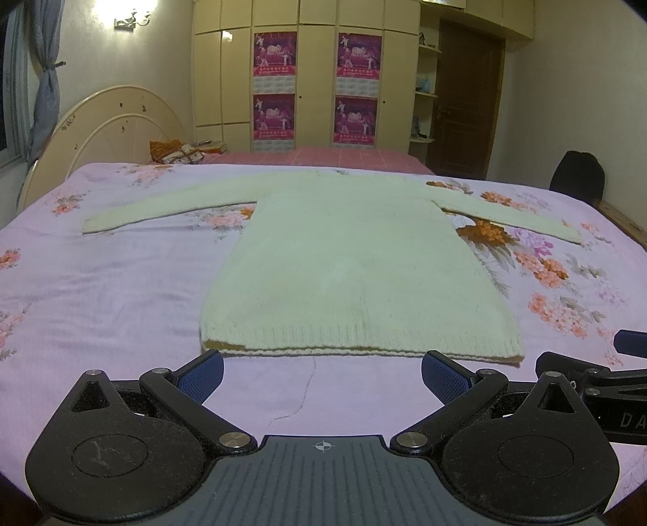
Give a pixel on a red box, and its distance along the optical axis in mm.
not found
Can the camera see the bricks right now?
no
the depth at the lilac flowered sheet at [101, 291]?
approximately 386 millimetres
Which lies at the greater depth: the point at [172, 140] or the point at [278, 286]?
the point at [172, 140]
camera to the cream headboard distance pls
approximately 1216 millimetres
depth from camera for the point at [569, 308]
approximately 401 millimetres
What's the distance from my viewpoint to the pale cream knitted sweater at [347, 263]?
approximately 468 millimetres
